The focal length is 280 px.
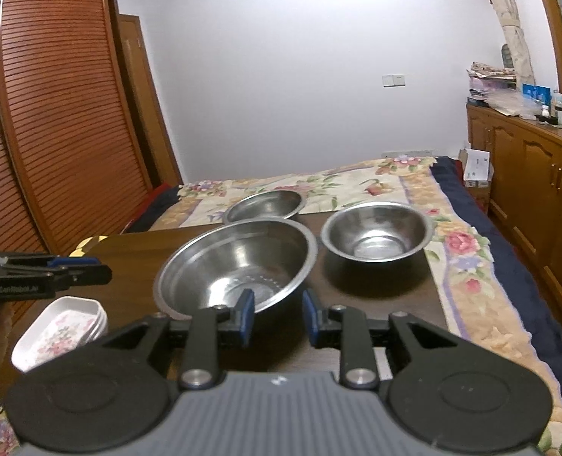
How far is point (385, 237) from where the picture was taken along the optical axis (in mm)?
341

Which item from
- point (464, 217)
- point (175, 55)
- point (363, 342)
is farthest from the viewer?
point (175, 55)

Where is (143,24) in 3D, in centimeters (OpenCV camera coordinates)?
(-128.4, -191.4, 183.4)

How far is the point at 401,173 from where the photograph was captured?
1.218 metres

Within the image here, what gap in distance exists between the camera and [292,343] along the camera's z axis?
24.2 cm

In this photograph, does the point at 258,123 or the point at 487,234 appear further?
the point at 258,123

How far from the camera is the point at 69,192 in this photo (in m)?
0.915

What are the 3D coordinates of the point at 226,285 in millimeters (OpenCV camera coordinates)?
(-66, 70, 327)

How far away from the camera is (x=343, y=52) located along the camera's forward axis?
5.728 ft

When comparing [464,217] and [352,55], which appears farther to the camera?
[352,55]

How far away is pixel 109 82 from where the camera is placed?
109.1cm

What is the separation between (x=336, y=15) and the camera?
1.595m

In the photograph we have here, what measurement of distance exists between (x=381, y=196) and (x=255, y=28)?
5.595ft

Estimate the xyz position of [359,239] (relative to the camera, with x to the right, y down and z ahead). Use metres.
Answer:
(0.100, 0.015, 0.348)

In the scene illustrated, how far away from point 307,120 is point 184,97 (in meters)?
1.109

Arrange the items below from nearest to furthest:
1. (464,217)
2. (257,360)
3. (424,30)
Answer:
(257,360) < (464,217) < (424,30)

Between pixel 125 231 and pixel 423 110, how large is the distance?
2.163 metres

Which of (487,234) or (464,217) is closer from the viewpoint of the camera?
(487,234)

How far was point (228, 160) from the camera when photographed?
239.5 cm

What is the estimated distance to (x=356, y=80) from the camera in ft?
6.029

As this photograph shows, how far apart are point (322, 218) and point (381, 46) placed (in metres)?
1.939

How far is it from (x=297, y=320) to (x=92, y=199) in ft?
3.901

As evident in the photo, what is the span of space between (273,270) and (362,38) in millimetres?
2071
